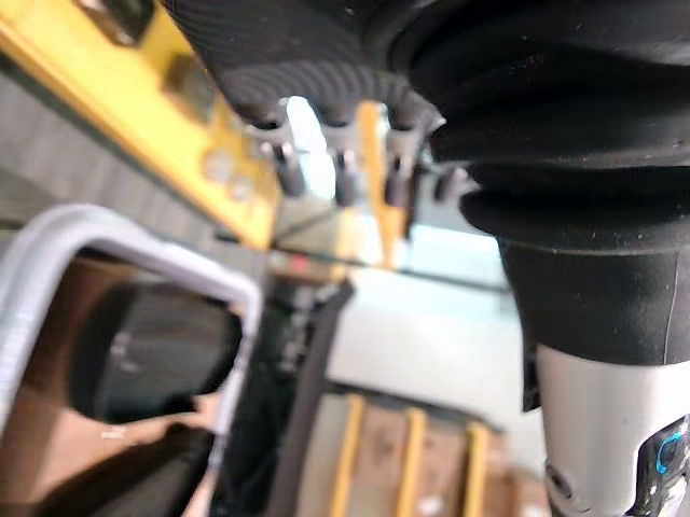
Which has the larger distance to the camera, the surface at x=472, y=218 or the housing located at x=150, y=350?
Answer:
housing located at x=150, y=350
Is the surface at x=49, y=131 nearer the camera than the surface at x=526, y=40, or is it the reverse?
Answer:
surface at x=526, y=40
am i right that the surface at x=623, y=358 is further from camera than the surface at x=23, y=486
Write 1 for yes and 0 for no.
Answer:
0
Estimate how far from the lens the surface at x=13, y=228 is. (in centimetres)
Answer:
62.4
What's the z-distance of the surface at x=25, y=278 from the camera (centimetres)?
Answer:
24.4
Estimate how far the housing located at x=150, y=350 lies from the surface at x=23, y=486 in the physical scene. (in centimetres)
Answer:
13.0
